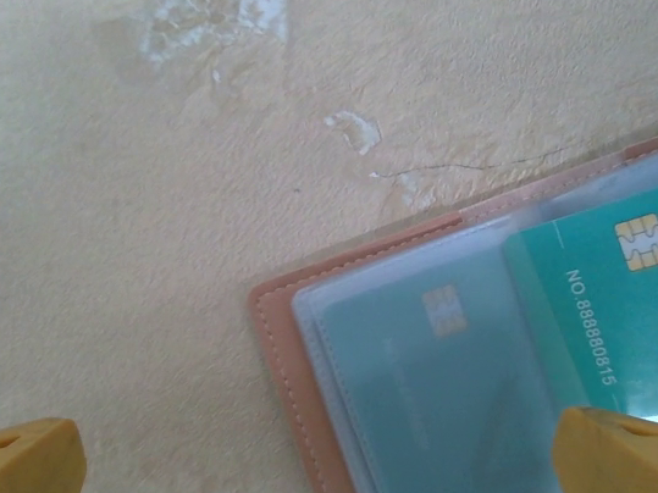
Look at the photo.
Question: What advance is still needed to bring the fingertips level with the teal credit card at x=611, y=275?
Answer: 0.026 m

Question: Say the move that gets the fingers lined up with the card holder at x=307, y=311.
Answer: Left 0.002 m, then up 0.006 m

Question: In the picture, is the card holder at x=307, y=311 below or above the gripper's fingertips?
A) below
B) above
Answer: B

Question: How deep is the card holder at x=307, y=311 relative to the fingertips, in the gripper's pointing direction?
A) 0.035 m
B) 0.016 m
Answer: A

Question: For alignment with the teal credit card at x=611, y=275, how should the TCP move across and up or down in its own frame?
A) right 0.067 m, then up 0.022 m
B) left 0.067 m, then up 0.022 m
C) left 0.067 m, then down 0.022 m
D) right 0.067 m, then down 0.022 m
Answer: A

